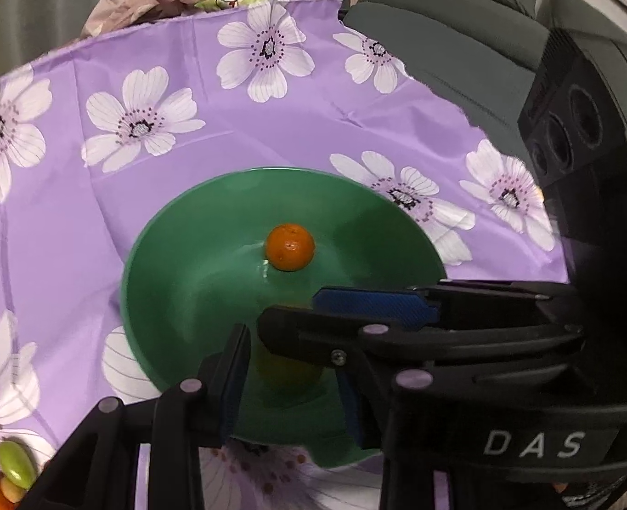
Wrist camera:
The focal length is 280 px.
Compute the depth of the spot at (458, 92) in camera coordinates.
That's 49.8 centimetres.

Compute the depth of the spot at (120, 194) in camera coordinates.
That's 28.8 centimetres.

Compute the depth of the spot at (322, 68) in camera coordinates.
That's 55.1 centimetres.

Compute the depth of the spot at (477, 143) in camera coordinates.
That's 48.6 centimetres.

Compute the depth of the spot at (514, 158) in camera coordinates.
That's 46.5 centimetres.

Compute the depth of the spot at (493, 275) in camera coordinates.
That's 30.3 centimetres.

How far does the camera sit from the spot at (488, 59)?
The spot at (488, 59) sits about 47.9 centimetres away.

